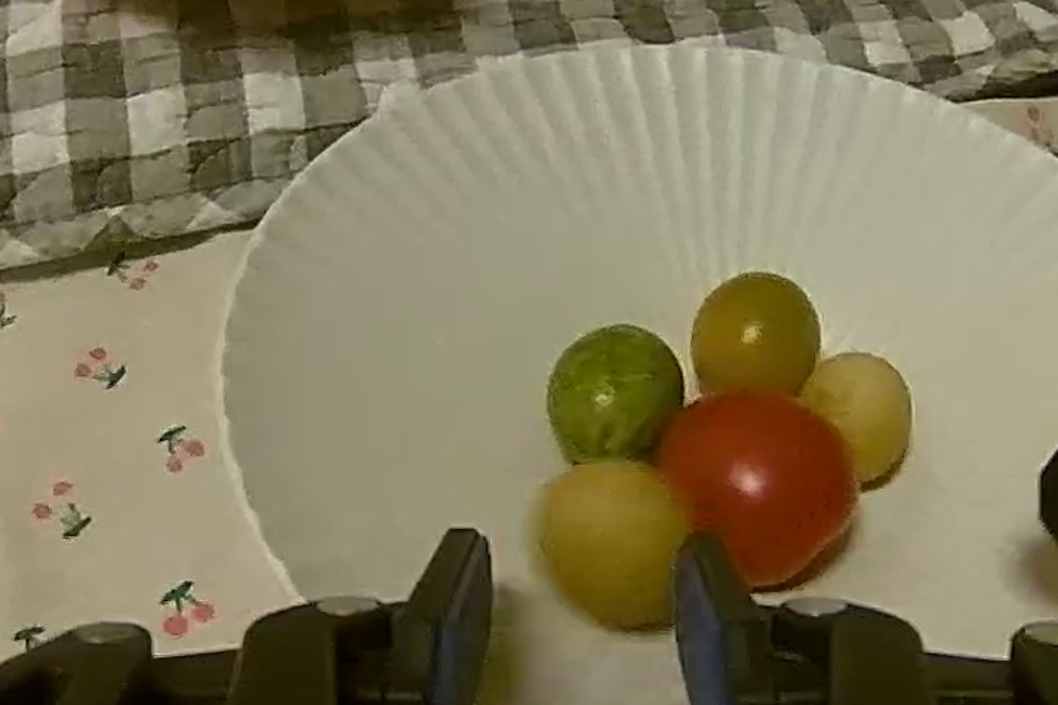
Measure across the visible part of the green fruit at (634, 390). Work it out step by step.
Physical span ≈ 2.6 cm
Endpoints: (547, 398), (683, 387)
Span in pixels = √((683 − 547)² + (398 − 387)²) = 136 px
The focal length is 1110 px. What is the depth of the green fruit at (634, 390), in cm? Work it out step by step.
Distance from the camera = focal length × physical span / span in pixels = 1110 × 2.6 / 136 = 21.2 cm
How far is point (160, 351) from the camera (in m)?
0.24
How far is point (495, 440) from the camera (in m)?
0.22
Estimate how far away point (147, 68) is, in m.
0.27
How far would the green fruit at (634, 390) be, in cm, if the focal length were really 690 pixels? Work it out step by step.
Distance from the camera = focal length × physical span / span in pixels = 690 × 2.6 / 136 = 13.2 cm
